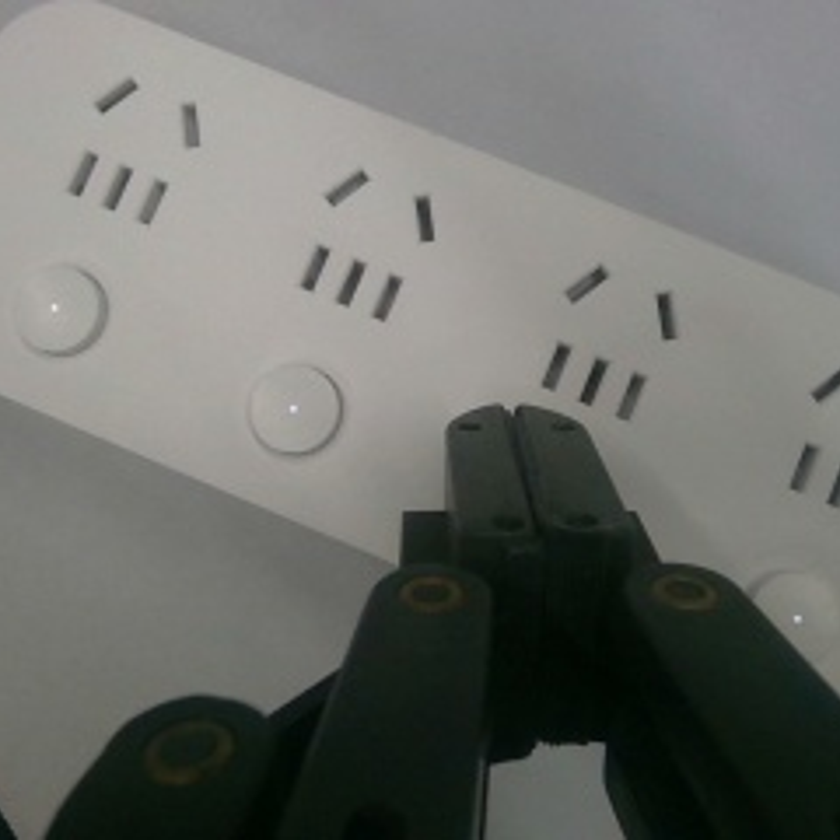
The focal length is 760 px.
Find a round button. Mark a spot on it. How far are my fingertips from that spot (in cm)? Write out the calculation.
Where the fingertips would meet: pixel (486, 464), depth ≈ 11.2 cm
Round button: pixel (295, 407), depth ≈ 12.2 cm
Forward = object depth - fingertip depth = 12.2 - 11.2 = 1.0 cm
Right of the fingertips ≈ -3.0 cm
Down from the fingertips ≈ -0.8 cm
Straight-line distance = √(forward² + right² + down²) = √(1.0² + (-3.0)² + (-0.8)²) = 3.3 cm
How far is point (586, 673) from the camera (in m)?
0.077
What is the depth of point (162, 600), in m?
0.151
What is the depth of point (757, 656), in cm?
6.1
